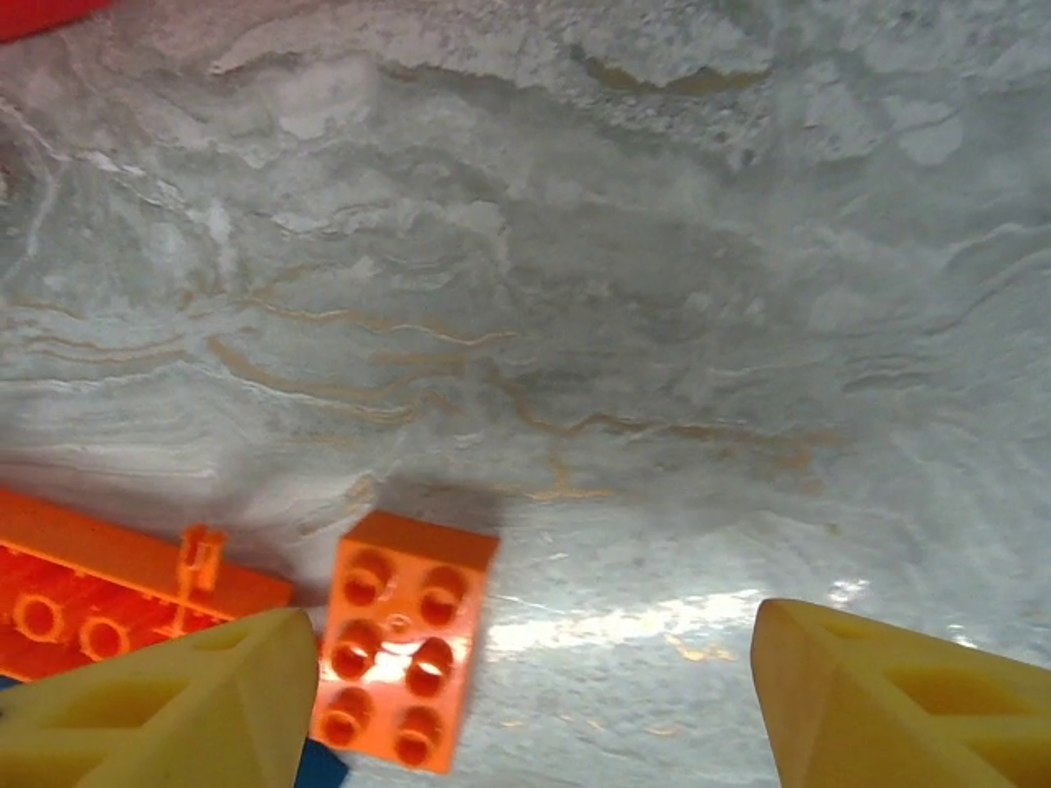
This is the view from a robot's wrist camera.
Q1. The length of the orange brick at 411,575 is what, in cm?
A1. 5.1 centimeters

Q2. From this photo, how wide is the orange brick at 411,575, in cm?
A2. 3.1 centimeters

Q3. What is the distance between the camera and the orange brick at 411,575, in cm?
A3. 13.1 centimeters

